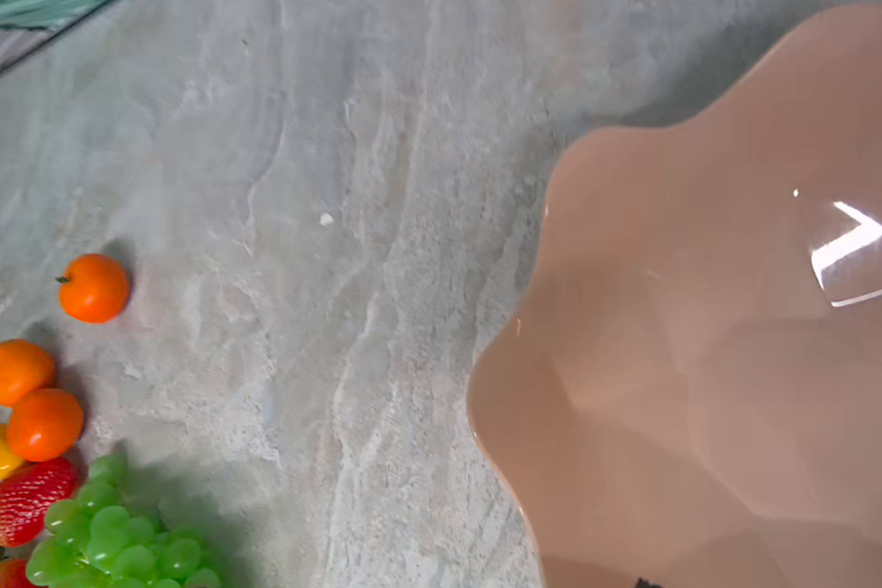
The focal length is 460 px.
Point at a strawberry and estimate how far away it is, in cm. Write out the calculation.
Pixel: (13, 505)
Edges: (12, 475), (43, 525)
Apparent span = sqrt((43 - 12)^2 + (525 - 475)^2) = 59 px
Actual span ≈ 3.5 cm
Depth = focal length * actual span / apparent span = 460 * 3.5 / 59 = 27.3 cm
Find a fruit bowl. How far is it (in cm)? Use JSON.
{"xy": [764, 399], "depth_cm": 20.5}
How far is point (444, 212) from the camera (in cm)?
26.4
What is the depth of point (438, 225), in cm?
26.3
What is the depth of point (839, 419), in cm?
19.7
